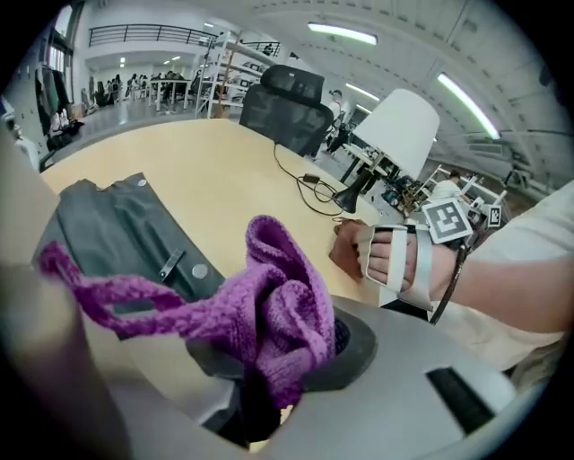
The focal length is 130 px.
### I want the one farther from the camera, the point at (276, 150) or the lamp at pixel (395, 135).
Looks like the point at (276, 150).

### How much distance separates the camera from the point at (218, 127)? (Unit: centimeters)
The point at (218, 127) sits about 53.2 cm away.

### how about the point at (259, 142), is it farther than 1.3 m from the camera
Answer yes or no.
No.

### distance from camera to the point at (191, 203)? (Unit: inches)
Close to 8.5 in.

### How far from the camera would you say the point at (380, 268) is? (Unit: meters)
Looks like 0.167 m.

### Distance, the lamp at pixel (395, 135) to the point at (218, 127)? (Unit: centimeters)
About 70.4 cm apart.

